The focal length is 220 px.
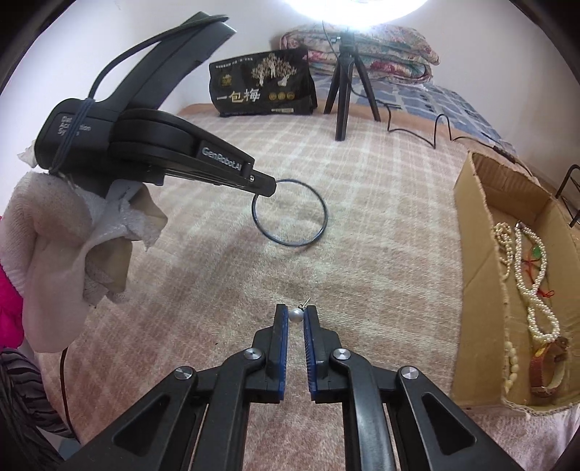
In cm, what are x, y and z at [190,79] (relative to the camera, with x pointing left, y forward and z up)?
(31.5, 48.3, 53.2)

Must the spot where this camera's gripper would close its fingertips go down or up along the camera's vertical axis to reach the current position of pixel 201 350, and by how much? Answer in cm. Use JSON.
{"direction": "down", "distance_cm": 3.8}

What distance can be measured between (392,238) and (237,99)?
44.1 cm

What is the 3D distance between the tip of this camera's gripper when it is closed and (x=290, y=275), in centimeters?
5.3

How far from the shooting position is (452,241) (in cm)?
18.3

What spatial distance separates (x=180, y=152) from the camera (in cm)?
7.4

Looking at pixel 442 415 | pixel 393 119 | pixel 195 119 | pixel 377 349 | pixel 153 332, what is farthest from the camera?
pixel 195 119

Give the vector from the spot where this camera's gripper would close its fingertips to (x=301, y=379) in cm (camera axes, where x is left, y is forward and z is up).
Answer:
(-0.5, 0.2, -4.9)

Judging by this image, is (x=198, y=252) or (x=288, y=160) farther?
(x=288, y=160)

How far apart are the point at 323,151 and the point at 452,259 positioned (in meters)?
0.223

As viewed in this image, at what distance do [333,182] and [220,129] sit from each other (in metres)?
0.299

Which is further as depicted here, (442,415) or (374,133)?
(374,133)

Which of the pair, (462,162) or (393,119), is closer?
(462,162)

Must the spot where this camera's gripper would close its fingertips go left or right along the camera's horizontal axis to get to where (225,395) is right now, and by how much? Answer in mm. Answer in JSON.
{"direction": "left", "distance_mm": 21}

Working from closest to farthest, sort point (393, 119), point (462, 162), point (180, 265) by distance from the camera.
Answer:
point (180, 265)
point (462, 162)
point (393, 119)

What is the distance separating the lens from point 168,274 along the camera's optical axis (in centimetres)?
19.2

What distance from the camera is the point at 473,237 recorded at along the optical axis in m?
0.146

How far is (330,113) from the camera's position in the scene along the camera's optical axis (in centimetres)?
39.8

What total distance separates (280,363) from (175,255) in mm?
178

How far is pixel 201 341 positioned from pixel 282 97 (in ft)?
1.466

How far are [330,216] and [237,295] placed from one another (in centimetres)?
11.5

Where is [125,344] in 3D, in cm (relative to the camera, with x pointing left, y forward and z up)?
(15.4, 15.1, -8.6)

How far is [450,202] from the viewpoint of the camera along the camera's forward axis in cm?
21.6

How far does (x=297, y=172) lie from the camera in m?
0.265

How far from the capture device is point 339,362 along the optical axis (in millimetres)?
71

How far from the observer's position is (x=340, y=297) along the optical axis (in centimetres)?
16.4

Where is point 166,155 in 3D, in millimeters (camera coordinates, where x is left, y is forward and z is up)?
(47, 69, 36)
